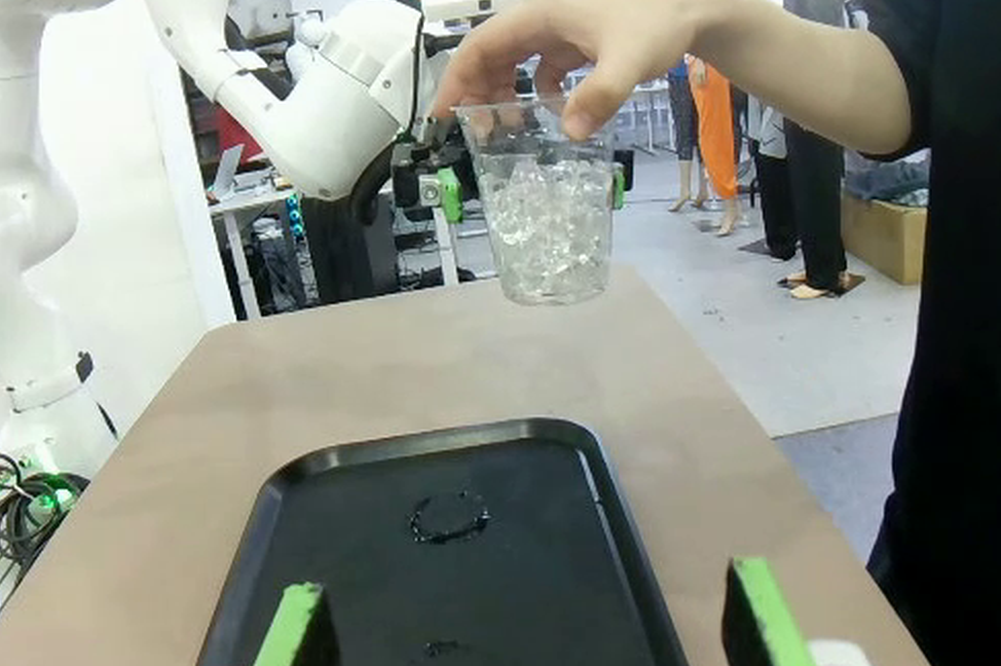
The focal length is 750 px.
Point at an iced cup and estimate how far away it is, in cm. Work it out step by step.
Location: (545, 186)
Edge pixels: (532, 102), (553, 302)
Size in the image = √((553 - 532)² + (302 - 102)²) = 201 px
True size ≈ 10.6 cm
Distance = focal length · true size / size in the image = 750 · 10.6 / 201 = 39.6 cm
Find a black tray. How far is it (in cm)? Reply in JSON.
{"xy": [514, 660], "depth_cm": 35.8}
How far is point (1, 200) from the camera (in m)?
0.744
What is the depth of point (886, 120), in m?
0.400
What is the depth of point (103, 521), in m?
0.565
